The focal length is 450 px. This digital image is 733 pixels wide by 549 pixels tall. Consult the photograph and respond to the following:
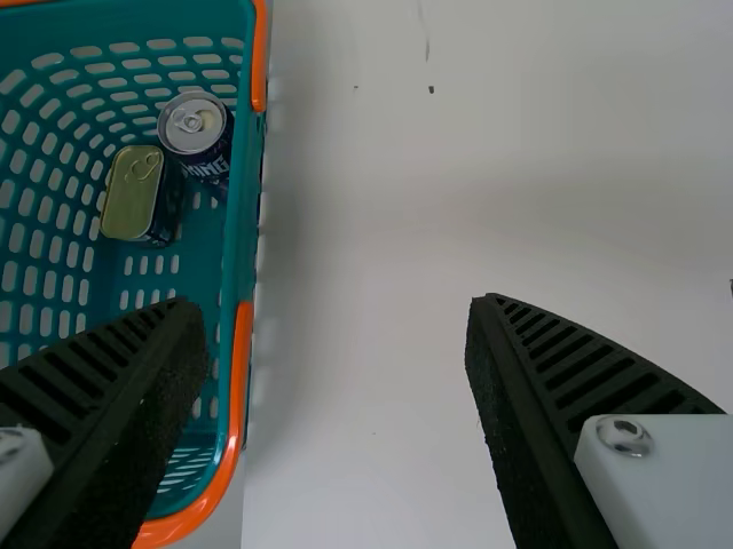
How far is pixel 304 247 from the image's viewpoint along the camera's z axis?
318mm

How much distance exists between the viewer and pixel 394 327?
29.8 cm

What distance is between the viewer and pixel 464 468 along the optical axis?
27.3cm

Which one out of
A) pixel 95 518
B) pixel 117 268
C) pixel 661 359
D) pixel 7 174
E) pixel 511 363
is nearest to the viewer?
pixel 95 518

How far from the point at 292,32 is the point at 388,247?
201 millimetres

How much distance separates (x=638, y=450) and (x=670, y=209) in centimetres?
29.6

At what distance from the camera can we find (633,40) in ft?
1.090

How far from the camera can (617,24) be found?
1.105ft

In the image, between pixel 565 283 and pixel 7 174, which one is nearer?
pixel 565 283

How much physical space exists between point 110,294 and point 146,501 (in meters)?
0.446

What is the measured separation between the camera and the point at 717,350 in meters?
0.276

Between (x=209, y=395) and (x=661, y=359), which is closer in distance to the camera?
(x=661, y=359)

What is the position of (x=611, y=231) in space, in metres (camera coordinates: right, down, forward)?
(0.165, -0.024, 0.300)

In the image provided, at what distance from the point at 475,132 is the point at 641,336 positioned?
17.8 centimetres

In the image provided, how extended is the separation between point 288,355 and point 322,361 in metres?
0.024

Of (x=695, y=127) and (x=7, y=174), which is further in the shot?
(x=7, y=174)

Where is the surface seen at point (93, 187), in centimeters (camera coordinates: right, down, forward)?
(-28.5, -8.4, 46.1)

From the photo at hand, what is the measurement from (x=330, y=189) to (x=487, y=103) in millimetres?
133

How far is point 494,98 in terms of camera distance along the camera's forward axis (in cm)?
33.2

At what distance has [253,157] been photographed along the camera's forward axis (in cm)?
28.4

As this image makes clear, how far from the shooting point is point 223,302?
24.5 centimetres

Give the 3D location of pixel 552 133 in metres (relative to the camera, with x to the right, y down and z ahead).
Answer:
(0.134, -0.097, 0.321)

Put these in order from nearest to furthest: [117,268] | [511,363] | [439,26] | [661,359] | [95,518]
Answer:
[95,518] → [511,363] → [661,359] → [439,26] → [117,268]
